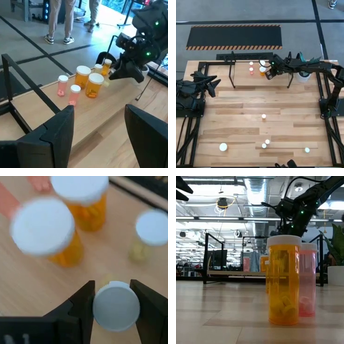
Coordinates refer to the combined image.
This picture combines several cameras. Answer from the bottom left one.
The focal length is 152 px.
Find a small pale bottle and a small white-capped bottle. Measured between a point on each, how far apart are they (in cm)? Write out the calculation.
Small pale bottle: at (151, 233), depth ≈ 10.6 cm
Small white-capped bottle: at (116, 305), depth ≈ 8.7 cm
Difference in the image plane ≈ 5.2 cm
Depth difference = 10.6 − 8.7 = 1.9 cm
Total distance = √(difference in the image plane² + depth difference²) = √(5.2² + 1.9²) = 5.5 cm
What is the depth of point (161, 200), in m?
0.206
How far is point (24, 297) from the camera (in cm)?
16.6
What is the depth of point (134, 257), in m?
0.162
